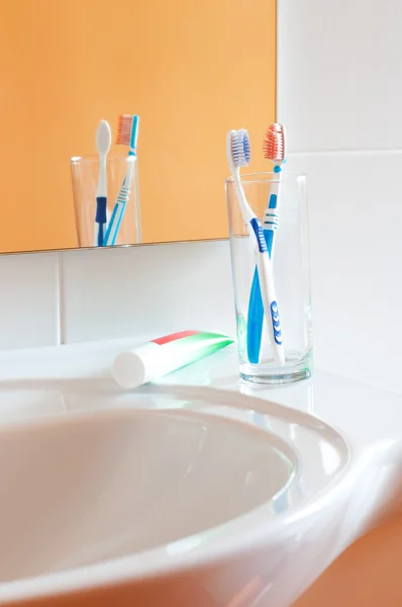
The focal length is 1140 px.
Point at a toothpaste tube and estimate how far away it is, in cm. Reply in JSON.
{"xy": [165, 356], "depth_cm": 86.0}
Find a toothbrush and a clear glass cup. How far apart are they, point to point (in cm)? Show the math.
Toothbrush: at (270, 233), depth ≈ 87.5 cm
Clear glass cup: at (282, 275), depth ≈ 88.4 cm
Offset across the image ≈ 3.4 cm
Depth offset = 88.4 − 87.5 = 0.9 cm
Total distance = √(offset across the image² + depth offset²) = √(3.4² + 0.9²) = 3.5 cm
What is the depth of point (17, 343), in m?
0.96
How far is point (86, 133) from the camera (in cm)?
94.6
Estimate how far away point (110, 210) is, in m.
0.96
